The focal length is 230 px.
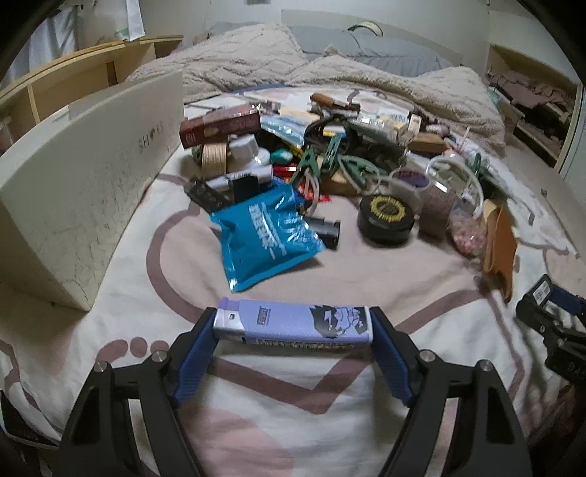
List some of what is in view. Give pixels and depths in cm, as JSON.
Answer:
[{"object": "purple lighter", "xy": [293, 325], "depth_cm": 10.0}]

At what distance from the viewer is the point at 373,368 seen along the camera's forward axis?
3.91 inches

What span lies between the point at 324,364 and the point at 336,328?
2.2cm

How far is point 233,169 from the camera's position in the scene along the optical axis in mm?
220

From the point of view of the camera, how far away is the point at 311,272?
0.148 metres

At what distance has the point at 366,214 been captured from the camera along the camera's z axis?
167 mm

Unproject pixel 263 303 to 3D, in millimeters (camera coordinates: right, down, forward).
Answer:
(-14, 25, 108)

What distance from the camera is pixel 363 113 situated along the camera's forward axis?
39.3 cm

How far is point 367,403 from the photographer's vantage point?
88mm

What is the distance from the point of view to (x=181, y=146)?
10.68 inches

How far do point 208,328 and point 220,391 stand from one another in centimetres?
3.4

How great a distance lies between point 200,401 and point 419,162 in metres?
0.289

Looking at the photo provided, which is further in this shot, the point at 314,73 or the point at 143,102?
the point at 314,73

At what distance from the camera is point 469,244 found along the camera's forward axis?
0.151 meters

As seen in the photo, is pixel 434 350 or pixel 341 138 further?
pixel 341 138

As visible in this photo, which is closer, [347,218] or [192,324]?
[192,324]

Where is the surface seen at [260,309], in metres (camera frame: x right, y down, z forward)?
(-0.015, 0.028, 0.106)

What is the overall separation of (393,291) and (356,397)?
71 mm
